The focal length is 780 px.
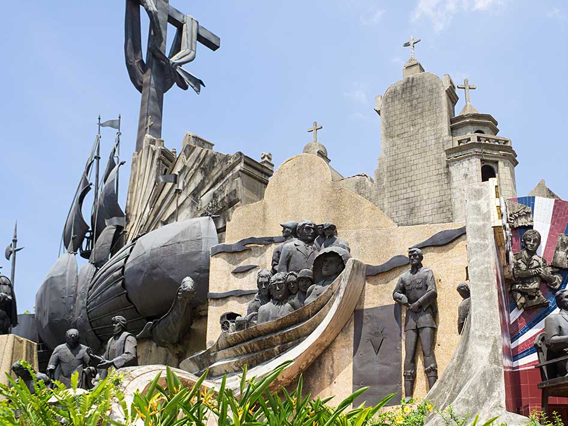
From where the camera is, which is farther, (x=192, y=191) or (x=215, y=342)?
(x=192, y=191)

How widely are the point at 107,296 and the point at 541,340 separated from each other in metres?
8.38

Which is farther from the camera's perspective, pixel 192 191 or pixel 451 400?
pixel 192 191

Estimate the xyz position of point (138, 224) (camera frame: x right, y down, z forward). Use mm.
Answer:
(-3109, 243, 16791)

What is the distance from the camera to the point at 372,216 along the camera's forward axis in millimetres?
11109

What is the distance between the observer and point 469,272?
8.45 m

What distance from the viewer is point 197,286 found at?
501 inches

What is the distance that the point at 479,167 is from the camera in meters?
24.4

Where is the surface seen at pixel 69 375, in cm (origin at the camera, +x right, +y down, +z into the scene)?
(-309, 235, 1131)

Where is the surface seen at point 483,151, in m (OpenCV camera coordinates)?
(6.60, -2.04, 25.47)

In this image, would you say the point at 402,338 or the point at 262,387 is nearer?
the point at 262,387

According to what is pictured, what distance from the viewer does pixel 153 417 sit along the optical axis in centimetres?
490

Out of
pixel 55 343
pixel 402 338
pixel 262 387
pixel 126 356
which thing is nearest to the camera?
pixel 262 387

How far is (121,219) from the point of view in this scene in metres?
17.4

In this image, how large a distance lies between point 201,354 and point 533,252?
180 inches

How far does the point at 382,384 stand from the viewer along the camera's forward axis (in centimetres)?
927

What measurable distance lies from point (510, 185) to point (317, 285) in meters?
17.1

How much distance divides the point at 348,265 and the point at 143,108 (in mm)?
13313

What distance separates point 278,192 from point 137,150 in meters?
9.45

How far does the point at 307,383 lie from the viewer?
32.1 feet

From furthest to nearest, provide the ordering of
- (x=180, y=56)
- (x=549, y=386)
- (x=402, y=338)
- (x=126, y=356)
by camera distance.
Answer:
1. (x=180, y=56)
2. (x=126, y=356)
3. (x=402, y=338)
4. (x=549, y=386)

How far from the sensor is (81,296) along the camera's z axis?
1497cm

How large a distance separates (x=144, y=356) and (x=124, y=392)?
6.53m
